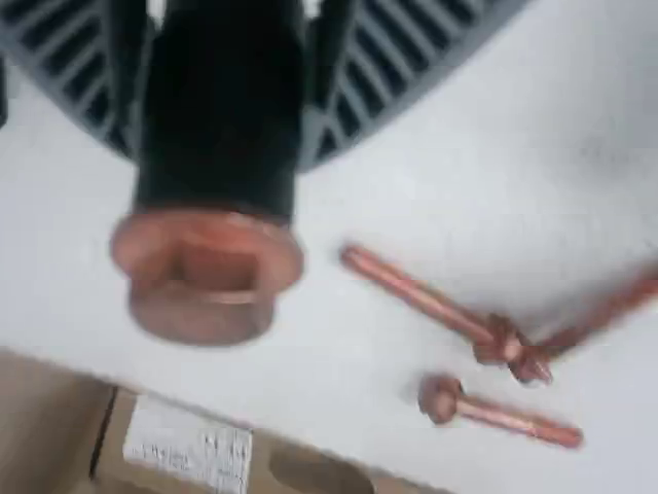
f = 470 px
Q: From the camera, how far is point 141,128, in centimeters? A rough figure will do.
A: 10
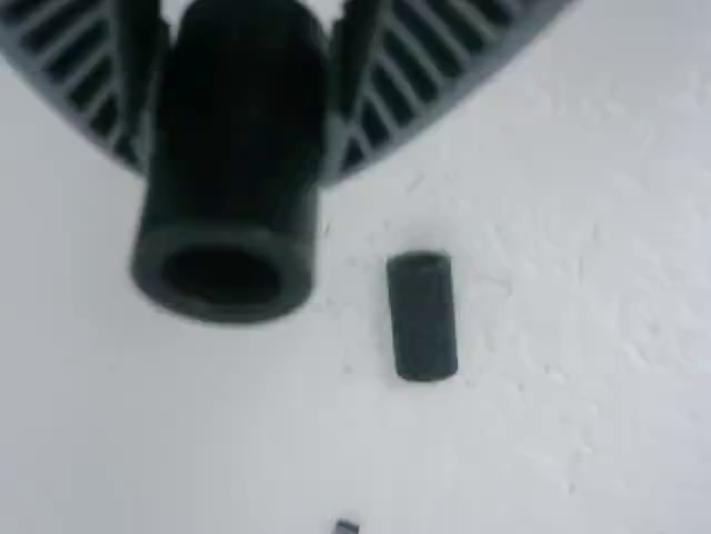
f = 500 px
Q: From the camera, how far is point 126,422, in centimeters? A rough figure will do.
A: 26
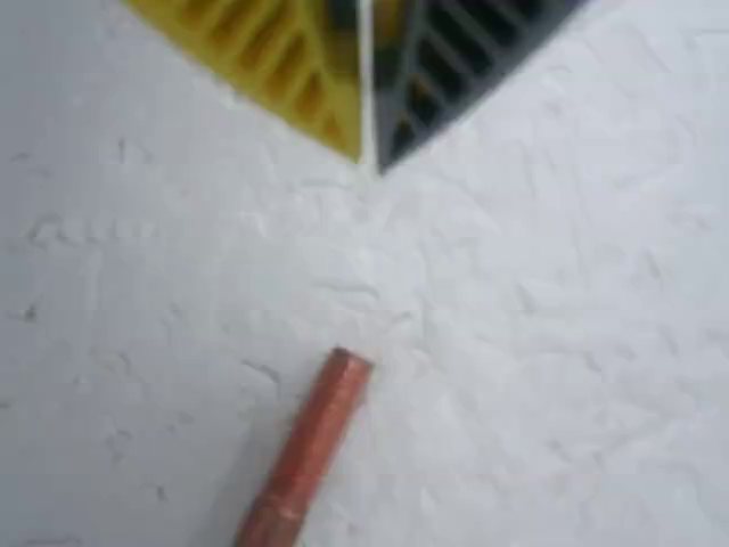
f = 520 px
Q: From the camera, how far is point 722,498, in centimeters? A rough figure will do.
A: 19
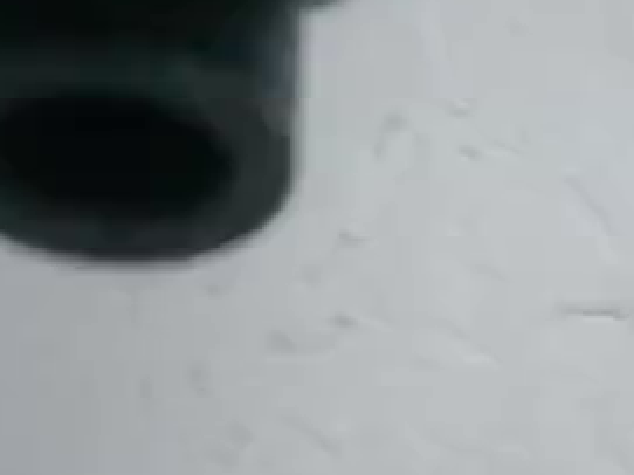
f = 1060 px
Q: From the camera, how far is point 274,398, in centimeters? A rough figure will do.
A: 26
